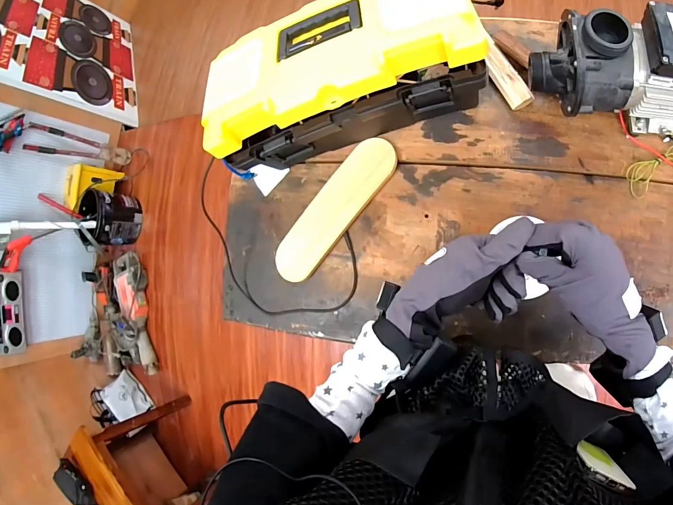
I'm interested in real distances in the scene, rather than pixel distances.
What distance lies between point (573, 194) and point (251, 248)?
0.577 m

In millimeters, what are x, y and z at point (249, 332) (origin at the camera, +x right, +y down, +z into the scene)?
(-409, 353, 1684)

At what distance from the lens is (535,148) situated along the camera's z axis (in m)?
0.526

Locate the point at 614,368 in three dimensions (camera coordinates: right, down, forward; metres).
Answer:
(0.266, 0.120, 0.290)

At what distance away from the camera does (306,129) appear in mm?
522

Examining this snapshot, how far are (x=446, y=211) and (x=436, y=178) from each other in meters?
0.057

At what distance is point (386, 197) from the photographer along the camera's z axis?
2.036 ft

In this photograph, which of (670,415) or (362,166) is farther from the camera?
(362,166)

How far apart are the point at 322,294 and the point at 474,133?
0.373 m

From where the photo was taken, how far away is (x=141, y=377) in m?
1.968

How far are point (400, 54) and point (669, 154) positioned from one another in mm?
467

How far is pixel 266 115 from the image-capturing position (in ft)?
1.513

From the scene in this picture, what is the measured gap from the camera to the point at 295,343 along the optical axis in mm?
1599

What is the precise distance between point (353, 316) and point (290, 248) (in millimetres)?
163

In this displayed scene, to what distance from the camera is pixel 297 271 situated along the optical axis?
26.41 inches

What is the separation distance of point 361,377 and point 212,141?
14.54 inches

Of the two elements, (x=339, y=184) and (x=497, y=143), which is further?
(x=339, y=184)

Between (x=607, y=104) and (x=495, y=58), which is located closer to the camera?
(x=607, y=104)

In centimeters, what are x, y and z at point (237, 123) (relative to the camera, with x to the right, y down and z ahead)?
(-14.2, -16.8, 48.6)

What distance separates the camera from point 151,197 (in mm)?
1969

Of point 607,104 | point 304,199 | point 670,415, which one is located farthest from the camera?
point 304,199

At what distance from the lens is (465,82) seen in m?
0.436

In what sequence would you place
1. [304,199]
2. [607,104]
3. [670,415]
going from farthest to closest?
[304,199] > [607,104] > [670,415]
